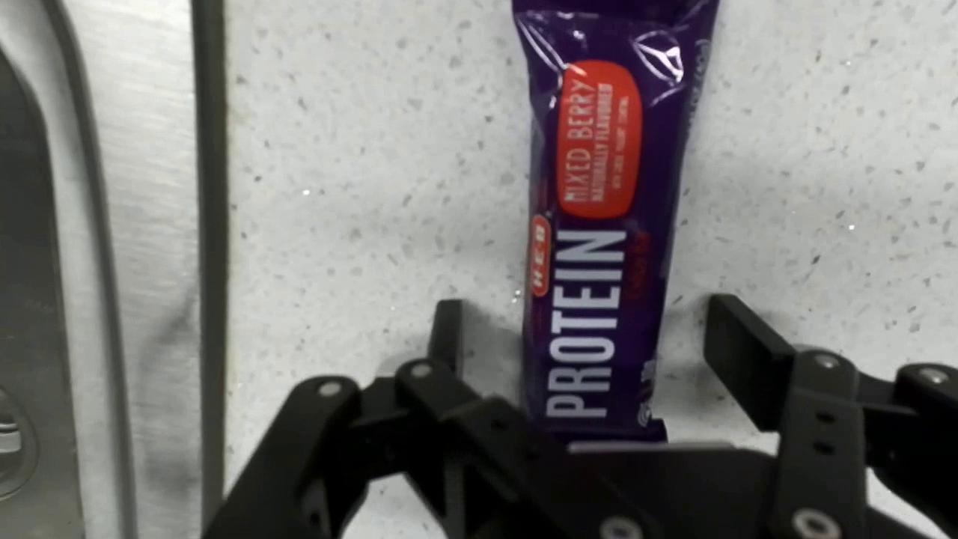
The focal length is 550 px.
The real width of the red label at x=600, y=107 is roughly 1.9 cm.
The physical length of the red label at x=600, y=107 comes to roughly 3.5 cm.
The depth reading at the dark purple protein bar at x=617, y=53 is 11.8 cm.
